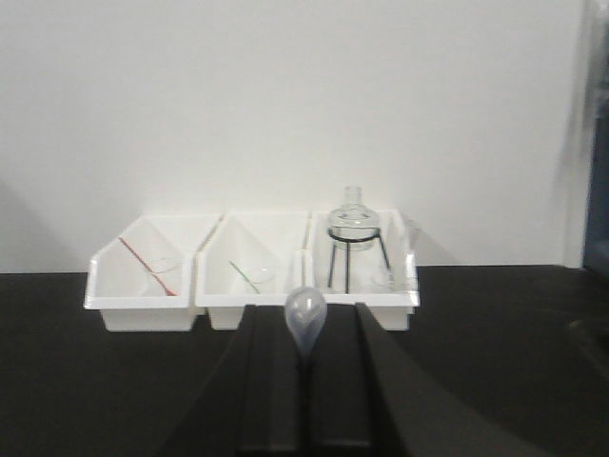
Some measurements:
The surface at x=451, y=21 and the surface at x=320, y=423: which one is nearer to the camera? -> That's the surface at x=320, y=423.
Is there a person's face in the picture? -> No, there is no face in view.
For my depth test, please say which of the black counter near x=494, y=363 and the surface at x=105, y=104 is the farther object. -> the surface at x=105, y=104
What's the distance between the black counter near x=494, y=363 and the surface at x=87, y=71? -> About 756mm, straight-line.
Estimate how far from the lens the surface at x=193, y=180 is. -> About 833mm.
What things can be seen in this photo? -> White bins, clear glassware, a black stand, coloured sticks, a dark counter
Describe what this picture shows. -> Three white open bins holding clear glassware and thin coloured sticks stand in a row on a dark counter against a white wall, with a dark gripper in the foreground.
